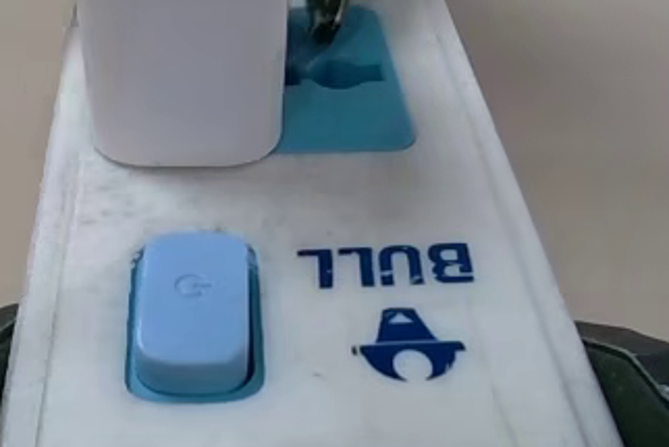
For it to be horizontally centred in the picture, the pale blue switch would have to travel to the right.
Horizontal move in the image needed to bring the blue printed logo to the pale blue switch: left.
